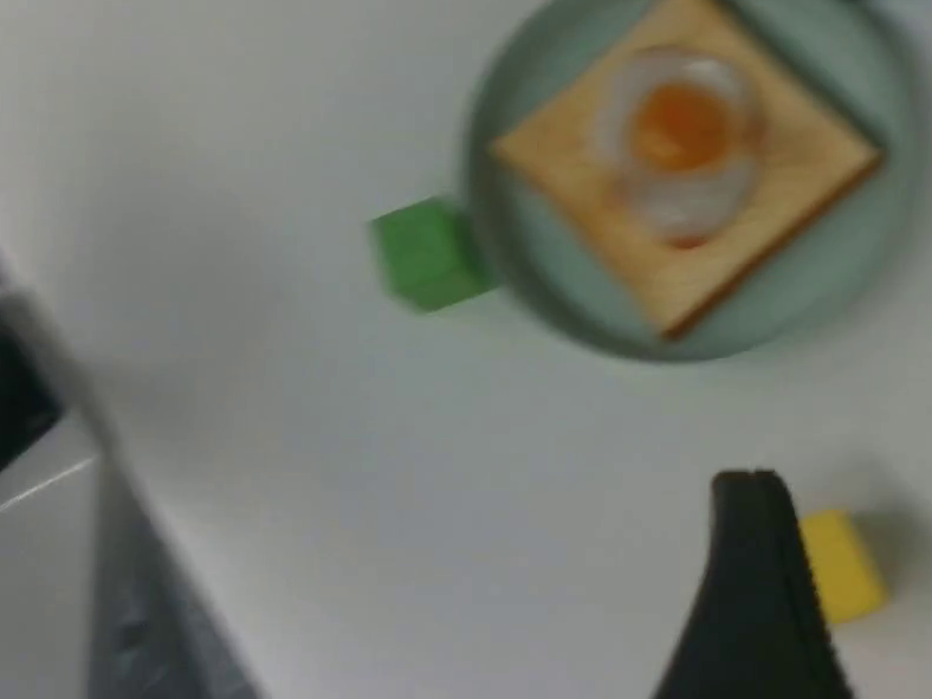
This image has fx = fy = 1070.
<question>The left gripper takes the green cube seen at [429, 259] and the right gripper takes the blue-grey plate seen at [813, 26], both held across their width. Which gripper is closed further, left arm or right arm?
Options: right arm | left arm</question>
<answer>left arm</answer>
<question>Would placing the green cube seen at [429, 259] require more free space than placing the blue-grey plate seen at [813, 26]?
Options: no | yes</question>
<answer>no</answer>
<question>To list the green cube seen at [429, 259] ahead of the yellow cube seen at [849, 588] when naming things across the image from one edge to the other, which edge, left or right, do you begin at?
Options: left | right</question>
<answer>left</answer>
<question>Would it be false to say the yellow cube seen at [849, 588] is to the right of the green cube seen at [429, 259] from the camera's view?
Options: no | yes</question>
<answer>no</answer>
